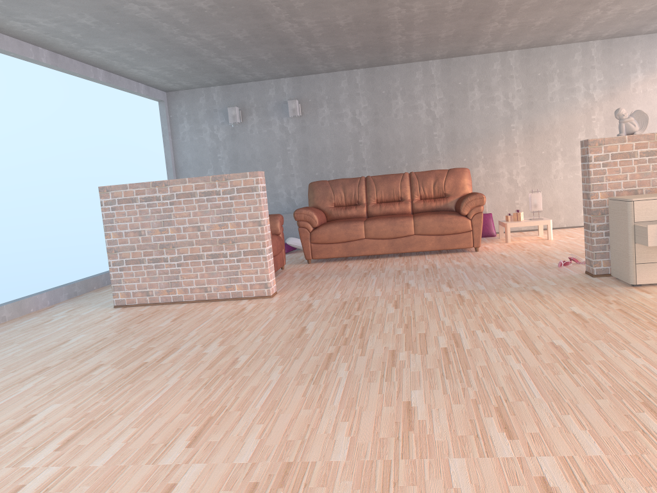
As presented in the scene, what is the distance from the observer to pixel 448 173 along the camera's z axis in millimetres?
7082

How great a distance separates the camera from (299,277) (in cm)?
571

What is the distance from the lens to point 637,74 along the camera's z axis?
753 cm

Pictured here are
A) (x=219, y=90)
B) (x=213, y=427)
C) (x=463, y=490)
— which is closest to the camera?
(x=463, y=490)

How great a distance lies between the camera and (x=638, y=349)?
2656 mm

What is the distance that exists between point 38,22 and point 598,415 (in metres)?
5.05

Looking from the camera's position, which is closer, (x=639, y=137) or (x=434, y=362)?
(x=434, y=362)

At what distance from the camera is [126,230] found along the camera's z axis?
4.87m

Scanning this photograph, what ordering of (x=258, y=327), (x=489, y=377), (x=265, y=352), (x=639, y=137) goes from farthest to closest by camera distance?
(x=639, y=137) > (x=258, y=327) > (x=265, y=352) > (x=489, y=377)

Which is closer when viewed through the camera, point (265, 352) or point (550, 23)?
point (265, 352)

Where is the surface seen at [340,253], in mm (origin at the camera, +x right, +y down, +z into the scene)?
(137, 78, 6580)

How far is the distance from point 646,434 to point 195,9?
178 inches

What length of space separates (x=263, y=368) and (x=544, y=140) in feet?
20.5

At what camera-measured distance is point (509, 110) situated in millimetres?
7801

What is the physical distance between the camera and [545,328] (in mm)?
3142

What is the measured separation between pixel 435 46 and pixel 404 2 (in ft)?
6.53

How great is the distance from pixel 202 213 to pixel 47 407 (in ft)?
7.84

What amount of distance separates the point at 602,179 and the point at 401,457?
3298 millimetres

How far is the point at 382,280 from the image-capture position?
201 inches

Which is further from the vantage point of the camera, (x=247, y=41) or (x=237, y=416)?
(x=247, y=41)

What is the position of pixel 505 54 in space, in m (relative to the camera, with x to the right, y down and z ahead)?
(2.40, -2.61, 7.73)

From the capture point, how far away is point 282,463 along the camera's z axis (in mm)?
1870

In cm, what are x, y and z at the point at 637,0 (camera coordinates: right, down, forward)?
(316, -251, 582)
